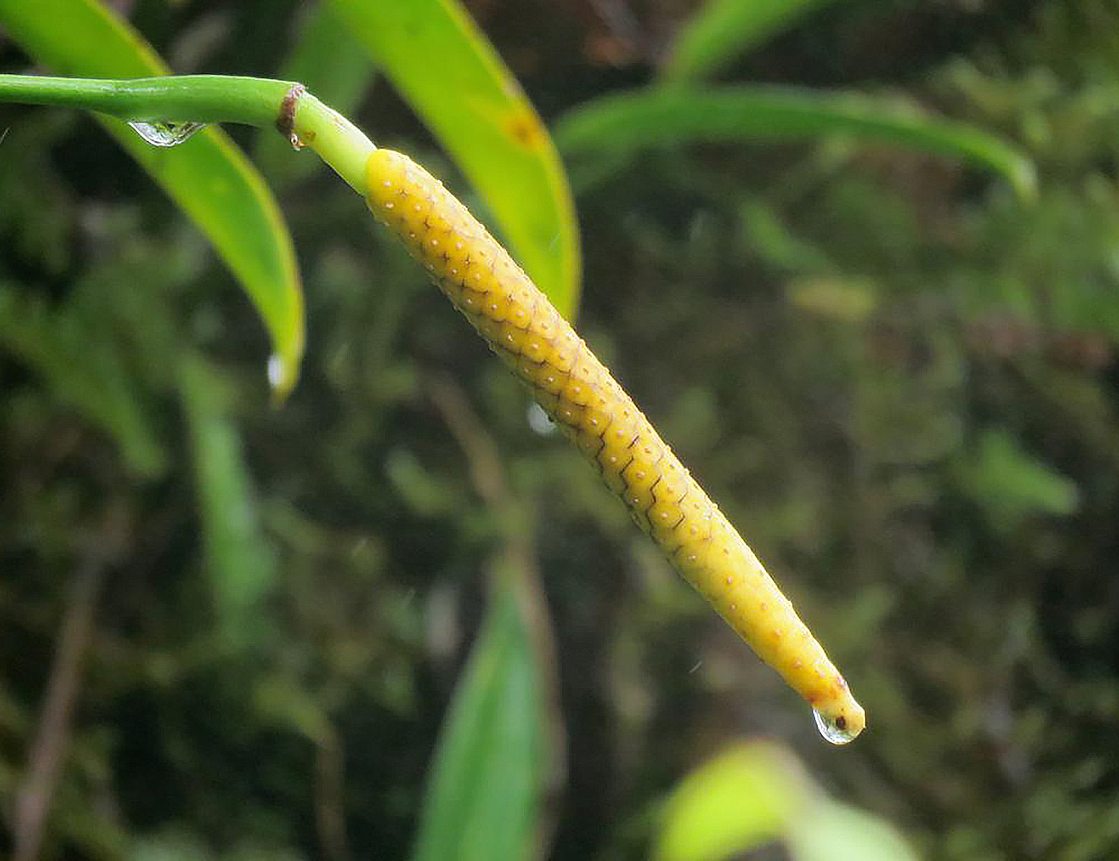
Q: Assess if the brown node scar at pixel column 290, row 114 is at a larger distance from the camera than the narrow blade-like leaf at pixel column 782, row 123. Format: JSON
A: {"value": false}
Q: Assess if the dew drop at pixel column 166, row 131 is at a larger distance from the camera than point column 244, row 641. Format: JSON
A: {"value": false}
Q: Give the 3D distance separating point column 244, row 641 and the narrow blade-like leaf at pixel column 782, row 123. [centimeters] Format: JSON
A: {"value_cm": 10}
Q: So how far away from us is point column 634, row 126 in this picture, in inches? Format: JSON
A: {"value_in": 8}
